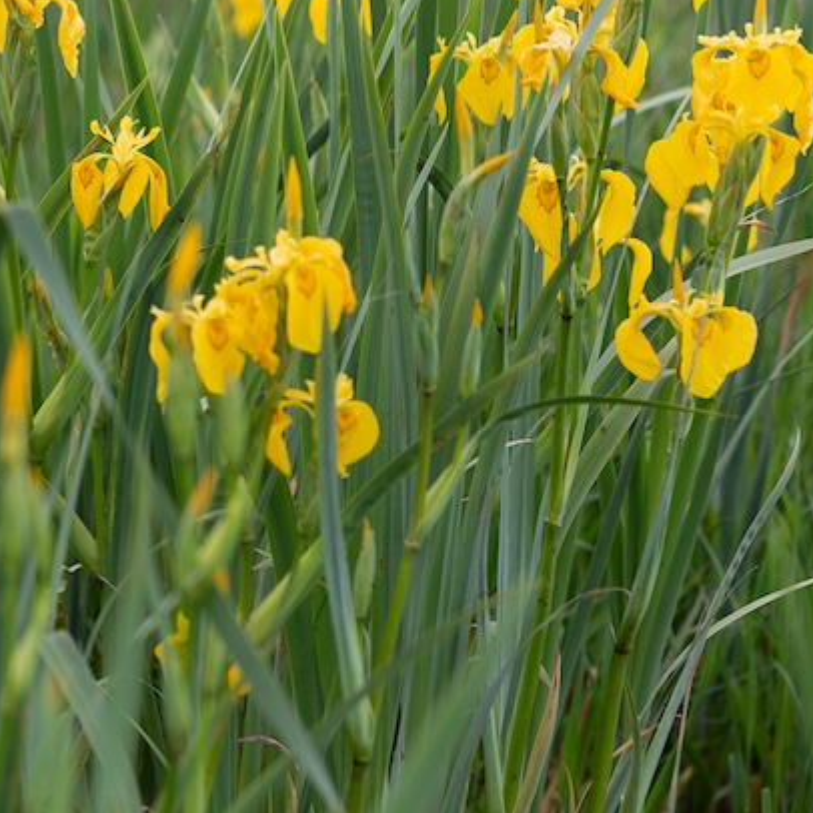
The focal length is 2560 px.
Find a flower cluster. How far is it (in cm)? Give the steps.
Pixel: (259, 331)
Opposite edges: (187, 243), (371, 449)
Span in pixels = sqrt((371 - 187)^2 + (449 - 243)^2) = 276 px
Actual span: about 16.8 cm
Depth = focal length * actual span / span in pixels = 2560 * 16.8 / 276 = 155.8 cm
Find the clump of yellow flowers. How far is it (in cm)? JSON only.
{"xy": [695, 151], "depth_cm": 171.1}
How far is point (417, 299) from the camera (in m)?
1.730
